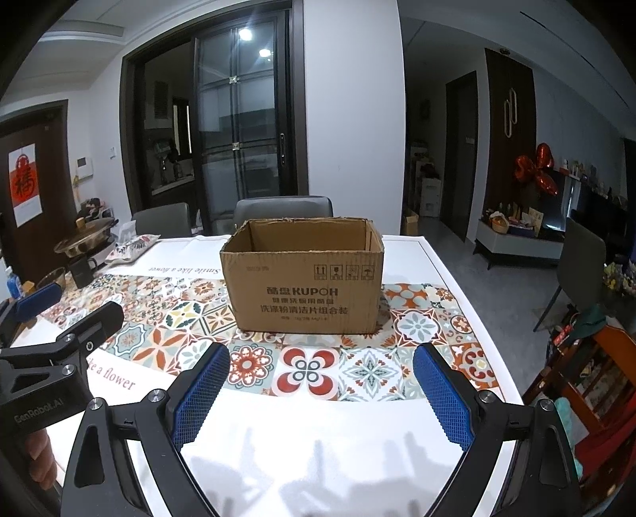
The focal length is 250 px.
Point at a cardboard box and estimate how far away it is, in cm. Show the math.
Location: (294, 275)
Edge pixels: (224, 275), (381, 275)
Apparent size = 381 − 224 = 157 px
Actual size ≈ 23.0 cm
Distance from the camera = focal length × actual size ÷ apparent size = 250 × 23.0 ÷ 157 = 36.6 cm
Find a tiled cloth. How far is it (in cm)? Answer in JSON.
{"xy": [173, 318], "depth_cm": 43.3}
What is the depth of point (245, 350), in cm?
37.1
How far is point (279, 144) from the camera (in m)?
1.428
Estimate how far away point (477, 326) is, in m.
0.386
